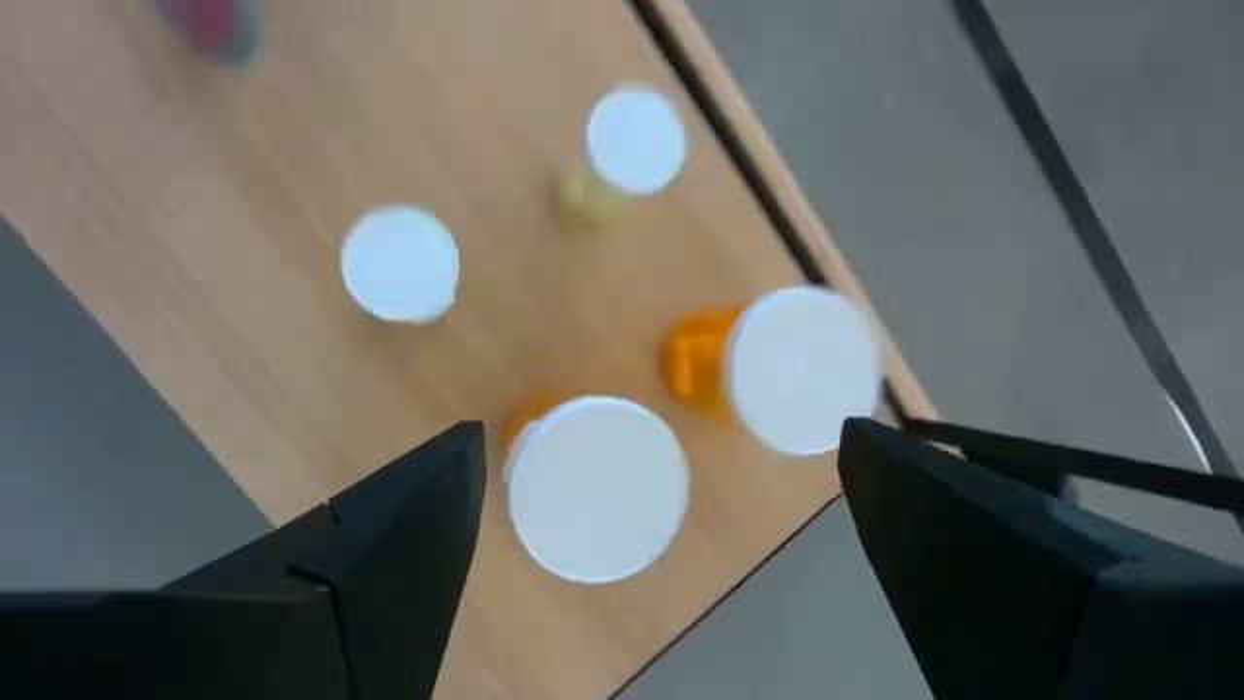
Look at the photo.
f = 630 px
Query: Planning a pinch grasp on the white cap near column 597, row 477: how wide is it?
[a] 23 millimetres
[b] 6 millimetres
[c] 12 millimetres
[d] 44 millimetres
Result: [d] 44 millimetres
